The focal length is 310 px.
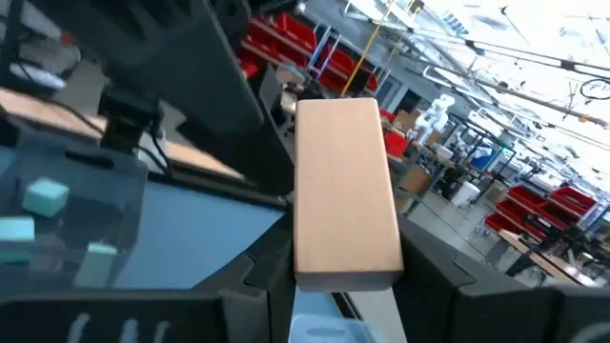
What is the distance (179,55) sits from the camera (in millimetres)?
91

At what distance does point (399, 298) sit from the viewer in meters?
0.09

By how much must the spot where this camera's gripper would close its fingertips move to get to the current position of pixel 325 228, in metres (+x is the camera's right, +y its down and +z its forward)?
(-0.005, -0.003, -0.021)

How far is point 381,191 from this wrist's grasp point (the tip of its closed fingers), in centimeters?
2.5

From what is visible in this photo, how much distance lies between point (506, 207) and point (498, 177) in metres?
0.59

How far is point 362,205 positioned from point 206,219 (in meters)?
0.48

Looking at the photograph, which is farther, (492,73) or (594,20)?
(492,73)

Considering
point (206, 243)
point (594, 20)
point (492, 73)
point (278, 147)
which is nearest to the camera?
point (278, 147)

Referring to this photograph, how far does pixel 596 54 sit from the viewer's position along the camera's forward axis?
3.53 metres

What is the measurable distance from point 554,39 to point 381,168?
5.03m

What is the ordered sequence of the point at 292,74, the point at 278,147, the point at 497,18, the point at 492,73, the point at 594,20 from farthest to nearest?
1. the point at 492,73
2. the point at 497,18
3. the point at 594,20
4. the point at 292,74
5. the point at 278,147

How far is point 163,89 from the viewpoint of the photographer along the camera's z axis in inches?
3.64

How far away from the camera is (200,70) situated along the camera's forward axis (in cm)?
9.2

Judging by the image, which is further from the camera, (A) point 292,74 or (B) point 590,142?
(B) point 590,142

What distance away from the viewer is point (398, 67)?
5029 mm

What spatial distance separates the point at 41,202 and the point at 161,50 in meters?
0.38

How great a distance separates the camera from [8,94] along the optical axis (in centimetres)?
51.9

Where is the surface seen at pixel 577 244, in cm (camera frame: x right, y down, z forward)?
(209.6, 54.9, 236.1)

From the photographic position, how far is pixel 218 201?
597 millimetres

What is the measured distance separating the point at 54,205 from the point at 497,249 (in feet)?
8.86

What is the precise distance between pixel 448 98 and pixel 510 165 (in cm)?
265.0

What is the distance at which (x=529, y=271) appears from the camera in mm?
2776

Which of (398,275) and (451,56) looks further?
(451,56)

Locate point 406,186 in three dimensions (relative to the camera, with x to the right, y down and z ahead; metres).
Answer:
(1.174, 0.150, 3.610)

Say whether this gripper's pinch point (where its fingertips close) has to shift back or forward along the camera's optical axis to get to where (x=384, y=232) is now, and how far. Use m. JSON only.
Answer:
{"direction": "back", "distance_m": 0.023}

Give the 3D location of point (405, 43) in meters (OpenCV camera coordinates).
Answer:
(1.595, -2.092, 4.930)

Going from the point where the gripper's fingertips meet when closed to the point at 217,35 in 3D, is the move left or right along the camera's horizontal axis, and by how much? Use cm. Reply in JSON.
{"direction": "left", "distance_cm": 3.7}
